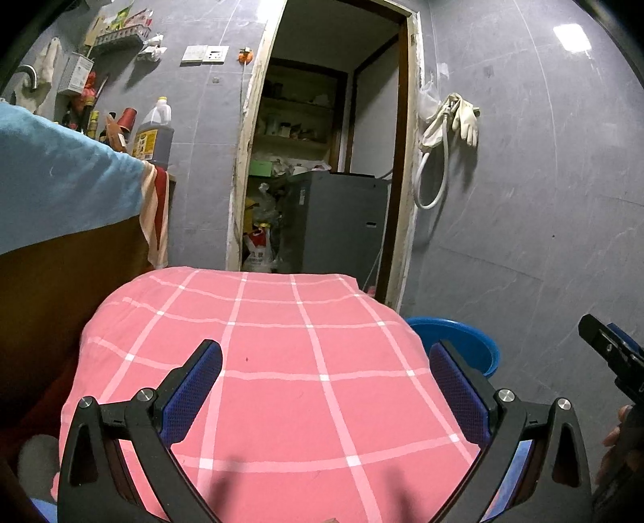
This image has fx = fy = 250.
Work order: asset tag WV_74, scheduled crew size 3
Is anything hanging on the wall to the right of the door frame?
Yes, a pale hose and some whitish gloves are hanging there.

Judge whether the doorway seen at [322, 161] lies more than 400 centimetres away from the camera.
no

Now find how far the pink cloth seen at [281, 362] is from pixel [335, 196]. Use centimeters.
114.1 centimetres

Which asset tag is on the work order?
WV_74

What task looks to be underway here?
It's not clear; the open gripper is over the pink cloth but isn't holding anything, so it may be about to handle the cloth.

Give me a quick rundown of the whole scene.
Two dark gripper jaws with blue pads are in front of a surface covered in pink cloth with white lines. Behind it, an open doorway in a grey tiled wall leads to a space with shelves and a large grey boxy item. There's a blue basin to the right, and bottles and other household items sit at the upper left.

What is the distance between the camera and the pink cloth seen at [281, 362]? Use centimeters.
24.8 centimetres

